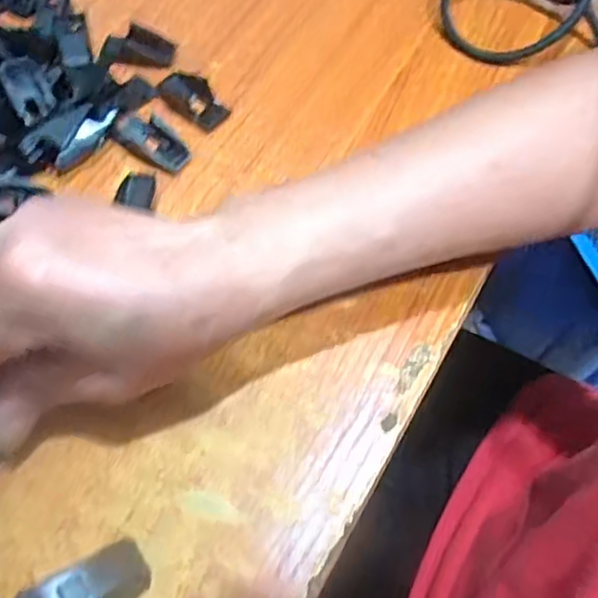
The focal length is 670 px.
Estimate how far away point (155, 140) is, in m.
0.340
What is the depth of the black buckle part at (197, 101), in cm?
35.4
